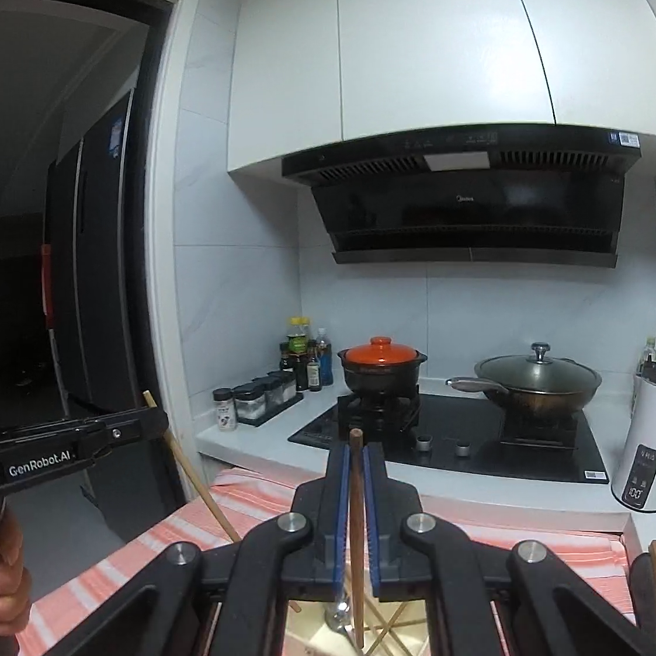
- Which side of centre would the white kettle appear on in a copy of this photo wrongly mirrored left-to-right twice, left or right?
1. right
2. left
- 1. right
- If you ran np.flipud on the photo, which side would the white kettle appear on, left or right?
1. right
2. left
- 1. right
